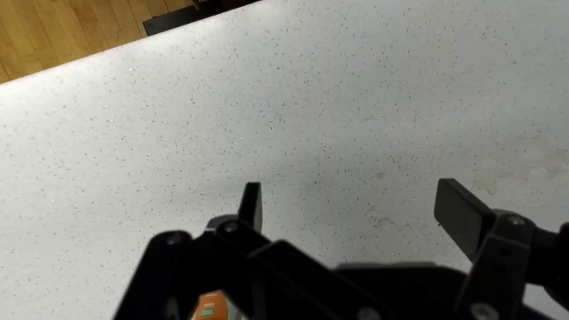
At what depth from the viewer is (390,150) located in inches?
15.56

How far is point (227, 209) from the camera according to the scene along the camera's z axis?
384 mm

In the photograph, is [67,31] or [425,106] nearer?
[425,106]

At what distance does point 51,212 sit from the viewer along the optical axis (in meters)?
0.360

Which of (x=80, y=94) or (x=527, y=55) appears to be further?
(x=527, y=55)

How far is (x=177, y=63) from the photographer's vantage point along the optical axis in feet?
1.143

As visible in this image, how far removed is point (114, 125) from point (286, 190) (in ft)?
0.667

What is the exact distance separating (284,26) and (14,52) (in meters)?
1.221

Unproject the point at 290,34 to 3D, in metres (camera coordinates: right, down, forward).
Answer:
(0.004, -0.134, 0.357)

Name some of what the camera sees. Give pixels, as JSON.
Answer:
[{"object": "can", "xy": [213, 306]}]

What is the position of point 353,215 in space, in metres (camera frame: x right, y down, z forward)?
(0.083, 0.074, 0.405)

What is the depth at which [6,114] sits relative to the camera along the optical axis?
1.106 feet

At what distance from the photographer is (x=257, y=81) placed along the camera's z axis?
362 mm

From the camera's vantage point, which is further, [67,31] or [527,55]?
[67,31]

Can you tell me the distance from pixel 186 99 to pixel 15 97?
171 mm

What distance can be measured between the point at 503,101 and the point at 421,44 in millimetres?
131

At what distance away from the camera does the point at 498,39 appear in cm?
38.6

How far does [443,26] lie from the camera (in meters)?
0.375
